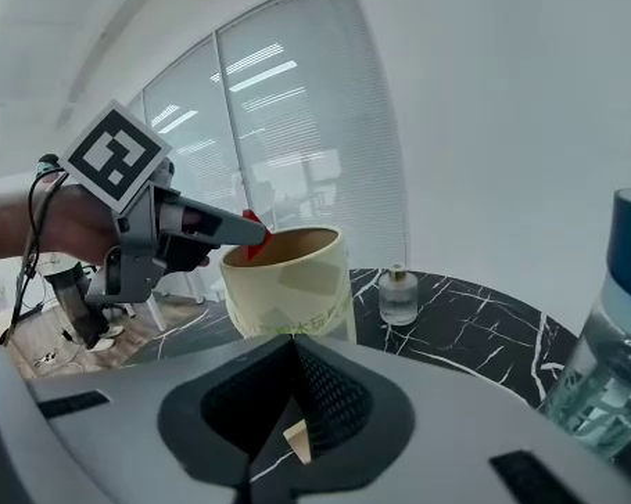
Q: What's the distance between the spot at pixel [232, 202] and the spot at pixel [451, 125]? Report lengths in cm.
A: 157.0 cm.
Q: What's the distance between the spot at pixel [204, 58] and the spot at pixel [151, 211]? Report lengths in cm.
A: 202.4 cm.
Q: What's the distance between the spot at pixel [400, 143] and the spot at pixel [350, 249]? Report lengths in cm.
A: 73.7 cm.
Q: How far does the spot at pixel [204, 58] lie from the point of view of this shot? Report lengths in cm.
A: 116.3 cm.
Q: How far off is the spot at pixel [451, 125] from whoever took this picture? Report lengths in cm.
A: 90.6 cm.
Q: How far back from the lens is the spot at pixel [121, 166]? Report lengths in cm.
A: 10.5 cm.
